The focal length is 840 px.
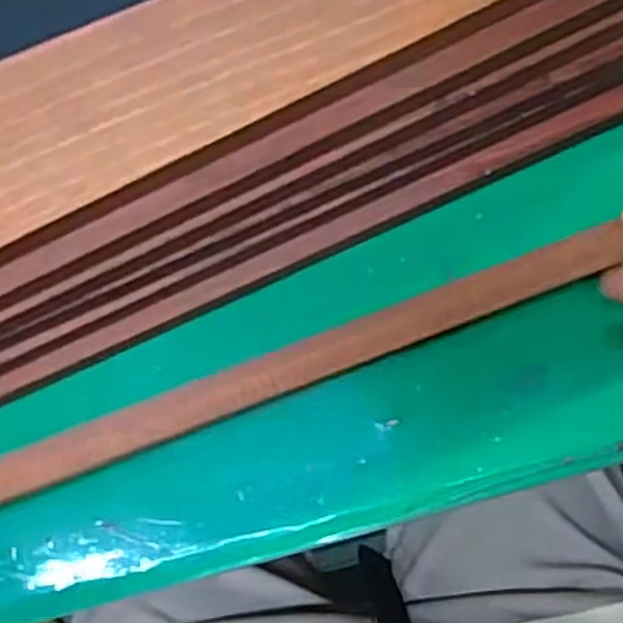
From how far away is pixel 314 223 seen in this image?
1.119ft

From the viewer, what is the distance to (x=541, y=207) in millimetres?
366

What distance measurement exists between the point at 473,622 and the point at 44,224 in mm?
305

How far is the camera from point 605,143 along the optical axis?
1.204ft

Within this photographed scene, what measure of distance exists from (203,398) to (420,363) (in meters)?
0.10

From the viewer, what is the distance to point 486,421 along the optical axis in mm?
349

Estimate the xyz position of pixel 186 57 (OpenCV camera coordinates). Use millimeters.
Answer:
(-41, -82, 286)

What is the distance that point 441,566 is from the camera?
461 mm

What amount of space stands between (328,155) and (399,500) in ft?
0.47

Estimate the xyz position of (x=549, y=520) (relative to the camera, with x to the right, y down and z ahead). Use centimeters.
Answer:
(13.0, 11.5, 45.3)

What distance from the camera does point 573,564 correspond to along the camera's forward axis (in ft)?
1.45

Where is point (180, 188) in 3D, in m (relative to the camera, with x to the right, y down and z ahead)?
(-0.045, -0.041, 0.292)

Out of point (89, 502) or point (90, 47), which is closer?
point (90, 47)

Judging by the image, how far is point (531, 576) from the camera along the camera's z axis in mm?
443

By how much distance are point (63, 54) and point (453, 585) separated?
0.33 metres

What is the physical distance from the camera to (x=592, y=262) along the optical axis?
0.990ft

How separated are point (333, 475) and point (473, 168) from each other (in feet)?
0.45

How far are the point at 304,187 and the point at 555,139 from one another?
109mm

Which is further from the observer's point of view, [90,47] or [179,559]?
[179,559]

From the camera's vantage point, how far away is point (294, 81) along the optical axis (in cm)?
28.4
